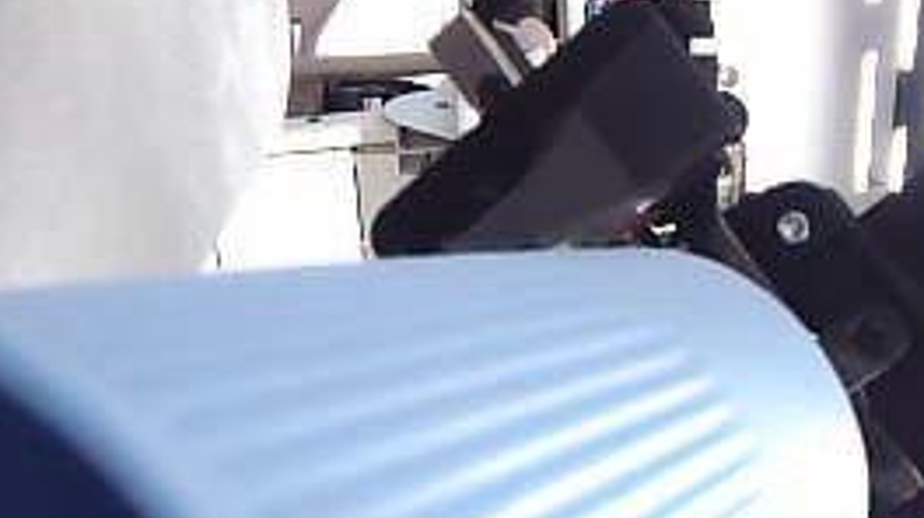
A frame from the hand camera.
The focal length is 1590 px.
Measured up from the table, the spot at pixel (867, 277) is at 0.226 metres.
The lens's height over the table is 0.189 metres.
